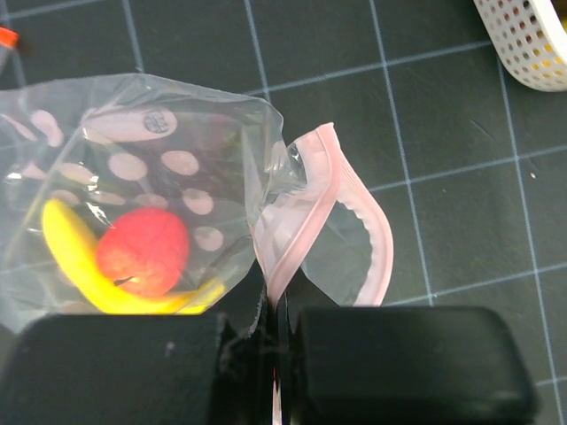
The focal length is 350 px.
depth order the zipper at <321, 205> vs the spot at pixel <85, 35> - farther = spot at pixel <85, 35>
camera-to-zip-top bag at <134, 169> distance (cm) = 30
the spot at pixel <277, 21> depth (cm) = 30
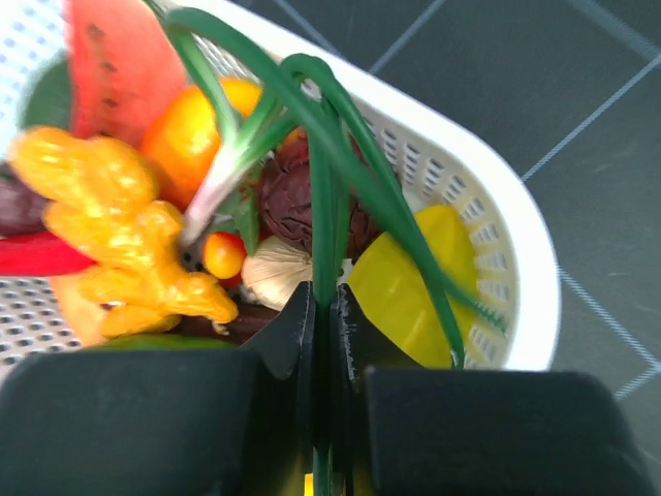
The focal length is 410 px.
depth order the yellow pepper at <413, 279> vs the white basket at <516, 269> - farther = yellow pepper
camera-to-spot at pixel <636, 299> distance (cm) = 20
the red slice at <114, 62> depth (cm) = 20
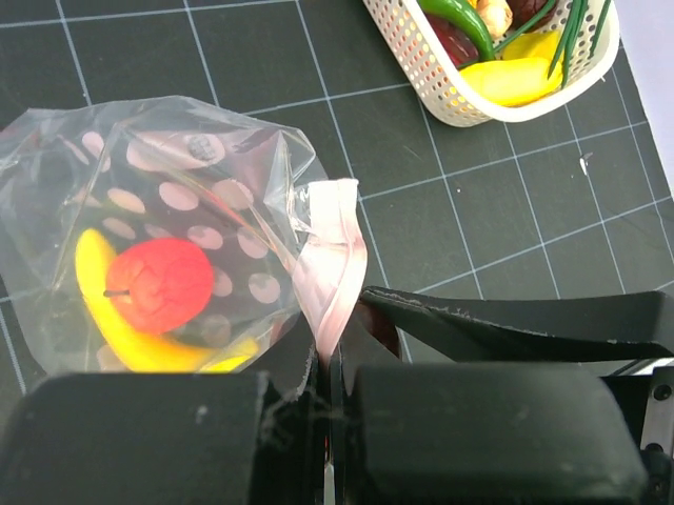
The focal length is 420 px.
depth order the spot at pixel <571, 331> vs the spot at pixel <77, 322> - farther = spot at pixel <77, 322>
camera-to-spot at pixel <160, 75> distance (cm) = 37
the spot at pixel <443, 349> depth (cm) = 20
